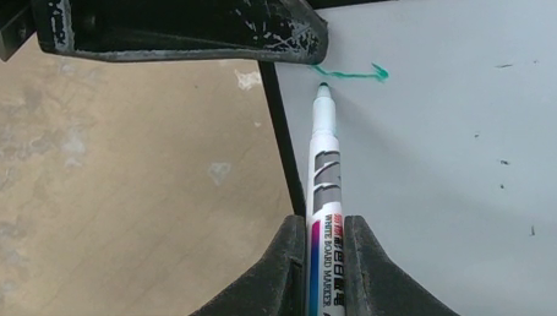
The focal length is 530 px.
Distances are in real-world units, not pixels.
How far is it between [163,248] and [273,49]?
0.221 meters

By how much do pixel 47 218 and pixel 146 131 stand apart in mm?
90

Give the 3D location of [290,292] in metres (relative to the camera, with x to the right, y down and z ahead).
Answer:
(0.002, 0.024, 0.093)

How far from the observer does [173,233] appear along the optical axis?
1.198 ft

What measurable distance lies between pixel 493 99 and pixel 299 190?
0.095 metres

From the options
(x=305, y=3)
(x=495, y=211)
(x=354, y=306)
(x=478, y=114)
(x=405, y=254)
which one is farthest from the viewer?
(x=405, y=254)

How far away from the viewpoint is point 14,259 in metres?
0.380

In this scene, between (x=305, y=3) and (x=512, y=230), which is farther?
(x=512, y=230)

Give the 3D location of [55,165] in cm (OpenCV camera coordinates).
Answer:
(-15.7, 0.6, 39.3)

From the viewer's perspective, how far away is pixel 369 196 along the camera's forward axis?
242 millimetres

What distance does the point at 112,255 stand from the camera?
14.50 inches

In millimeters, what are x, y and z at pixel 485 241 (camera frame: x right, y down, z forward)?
(102, 41, 251)

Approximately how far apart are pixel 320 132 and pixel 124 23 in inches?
2.75

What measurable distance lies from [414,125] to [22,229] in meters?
0.295

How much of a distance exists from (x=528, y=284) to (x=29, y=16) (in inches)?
9.97

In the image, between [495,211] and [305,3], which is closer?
[305,3]

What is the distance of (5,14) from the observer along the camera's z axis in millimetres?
153

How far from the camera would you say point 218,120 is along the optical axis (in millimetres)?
381

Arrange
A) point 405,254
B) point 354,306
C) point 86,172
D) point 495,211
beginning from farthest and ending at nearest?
point 86,172
point 405,254
point 495,211
point 354,306

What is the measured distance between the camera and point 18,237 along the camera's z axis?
38.4 cm

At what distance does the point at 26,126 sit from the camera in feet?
1.331

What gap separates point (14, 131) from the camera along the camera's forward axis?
0.406m

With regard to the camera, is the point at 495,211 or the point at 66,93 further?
the point at 66,93
